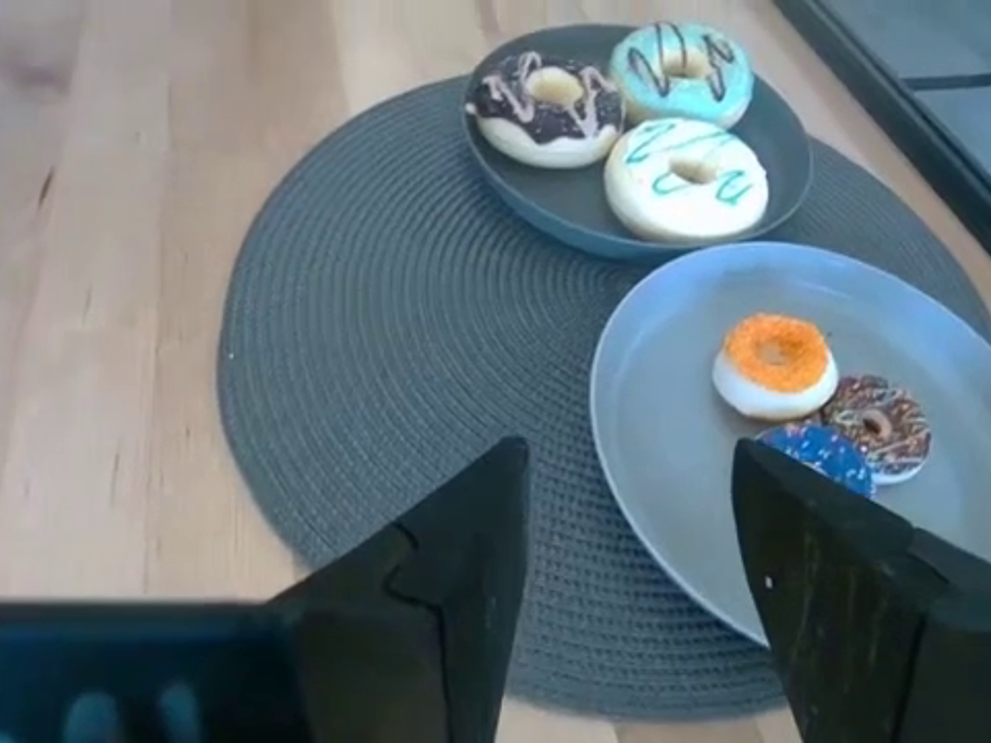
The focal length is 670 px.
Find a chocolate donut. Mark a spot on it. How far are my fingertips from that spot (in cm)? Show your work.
Where the fingertips would meet: at (632, 484), depth ≈ 10.9 cm
Chocolate donut: at (872, 411), depth ≈ 27.2 cm
Forward = object depth - fingertip depth = 27.2 - 10.9 = 16.3 cm
Right of the fingertips ≈ 11.4 cm
Down from the fingertips ≈ -0.1 cm
Distance = √(forward² + right² + down²) = √(16.3² + 11.4² + (-0.1)²) = 19.9 cm
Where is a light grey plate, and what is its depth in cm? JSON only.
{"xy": [987, 494], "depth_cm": 26.9}
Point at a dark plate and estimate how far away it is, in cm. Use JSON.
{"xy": [556, 197], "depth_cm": 34.1}
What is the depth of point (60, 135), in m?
0.336
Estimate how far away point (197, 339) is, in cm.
27.6
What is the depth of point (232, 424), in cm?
25.6
